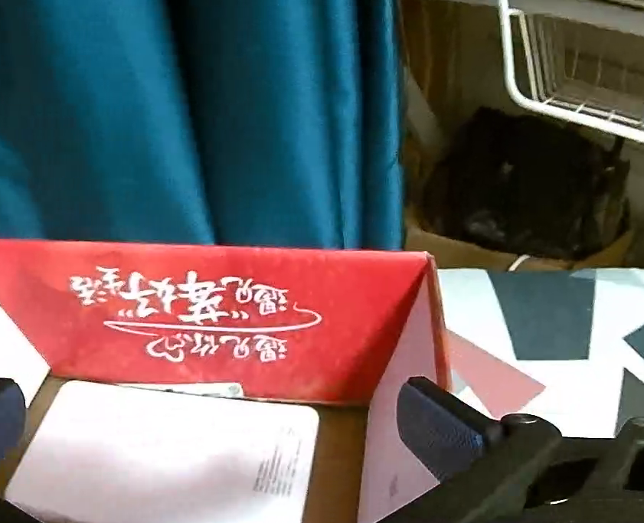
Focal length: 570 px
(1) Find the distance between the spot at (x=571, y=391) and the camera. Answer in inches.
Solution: Approximately 14.9 inches.
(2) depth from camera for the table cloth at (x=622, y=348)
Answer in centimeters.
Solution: About 40.9 centimeters.
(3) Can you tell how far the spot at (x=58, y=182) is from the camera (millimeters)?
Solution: It's 464 millimeters away.
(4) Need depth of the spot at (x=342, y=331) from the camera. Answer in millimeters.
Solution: It's about 326 millimeters away.
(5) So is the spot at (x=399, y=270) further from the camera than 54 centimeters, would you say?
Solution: no
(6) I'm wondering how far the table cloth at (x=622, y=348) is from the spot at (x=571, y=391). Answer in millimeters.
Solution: I'd say 71 millimeters.
